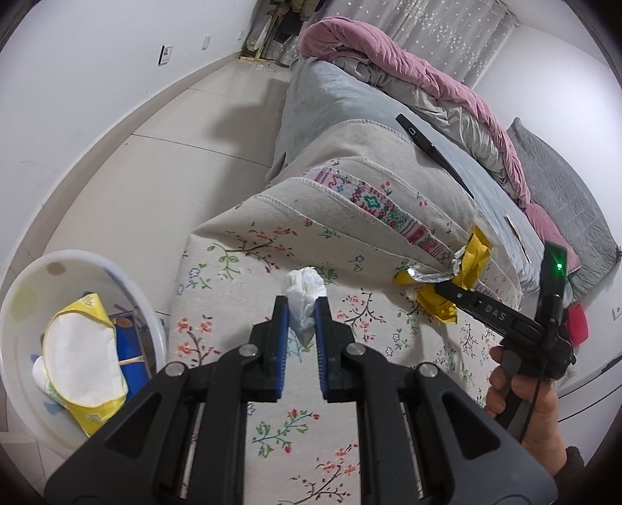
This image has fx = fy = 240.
1. what is distance of pixel (x=465, y=225) to the camera
a: 24 cm
b: 57 cm
c: 15 cm
d: 37 cm
a
2. Guess how far pixel (x=260, y=340) is from the lens.
a: 18 cm
b: 8 cm
c: 4 cm
b
3. how far away is pixel (x=153, y=248) from pixel (x=230, y=74)
a: 250 cm
b: 152 cm
c: 57 cm
d: 93 cm
b
